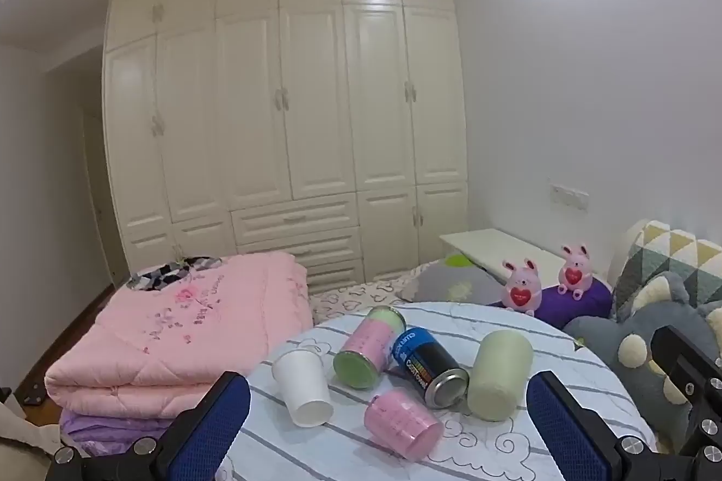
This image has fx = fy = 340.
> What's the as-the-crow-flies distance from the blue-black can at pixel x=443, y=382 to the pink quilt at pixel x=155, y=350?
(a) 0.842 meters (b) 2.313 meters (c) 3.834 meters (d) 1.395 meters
a
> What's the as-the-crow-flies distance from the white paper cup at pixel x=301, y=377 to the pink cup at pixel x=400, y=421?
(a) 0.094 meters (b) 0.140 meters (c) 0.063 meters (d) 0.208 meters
b
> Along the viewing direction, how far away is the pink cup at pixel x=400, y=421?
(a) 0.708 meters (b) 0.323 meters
b
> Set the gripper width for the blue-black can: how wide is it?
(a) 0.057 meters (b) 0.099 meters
a
